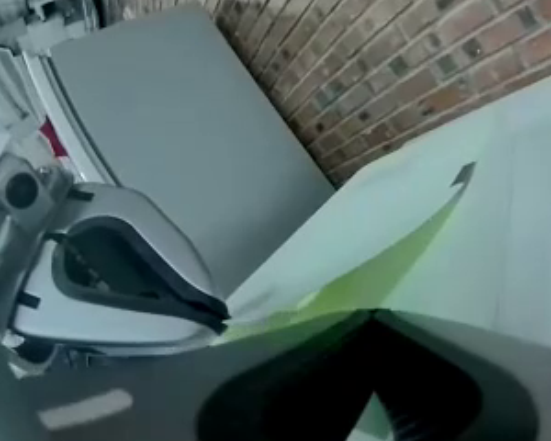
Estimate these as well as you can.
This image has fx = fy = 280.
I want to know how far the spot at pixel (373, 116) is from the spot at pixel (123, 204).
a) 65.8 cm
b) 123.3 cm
a)

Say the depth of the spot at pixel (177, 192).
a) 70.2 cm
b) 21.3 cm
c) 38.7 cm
a)

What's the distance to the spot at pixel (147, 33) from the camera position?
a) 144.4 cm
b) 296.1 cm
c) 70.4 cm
c)

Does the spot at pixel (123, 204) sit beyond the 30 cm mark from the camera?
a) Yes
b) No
b)

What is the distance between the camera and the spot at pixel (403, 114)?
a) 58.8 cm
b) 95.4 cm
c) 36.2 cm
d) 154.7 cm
a)

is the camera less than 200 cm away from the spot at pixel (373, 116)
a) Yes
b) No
a)

